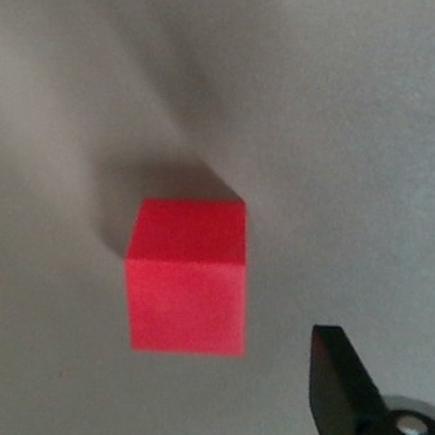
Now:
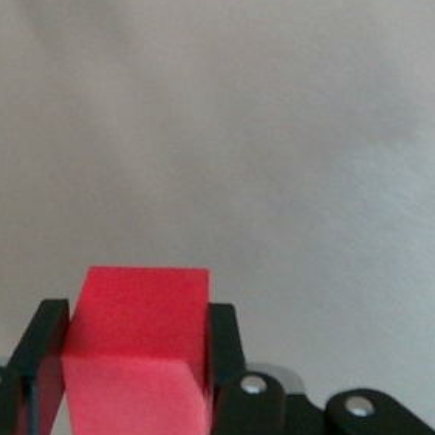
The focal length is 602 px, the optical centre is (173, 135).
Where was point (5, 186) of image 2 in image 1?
hidden
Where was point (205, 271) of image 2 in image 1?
moved
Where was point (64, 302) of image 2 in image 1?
on the gripper
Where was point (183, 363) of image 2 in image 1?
moved
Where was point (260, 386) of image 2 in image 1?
on the gripper
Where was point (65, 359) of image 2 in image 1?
on the gripper
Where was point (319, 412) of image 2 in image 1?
on the gripper
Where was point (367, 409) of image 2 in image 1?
on the gripper
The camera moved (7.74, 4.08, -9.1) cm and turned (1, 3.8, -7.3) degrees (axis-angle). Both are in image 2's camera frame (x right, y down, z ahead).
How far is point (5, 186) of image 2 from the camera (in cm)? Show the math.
Same point in image 1: hidden, so can't triangulate
Estimated depth ≈ 29.0 cm
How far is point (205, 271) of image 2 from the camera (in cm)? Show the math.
Same point in image 1: it moved, so can't triangulate
Estimated depth ≈ 16.3 cm
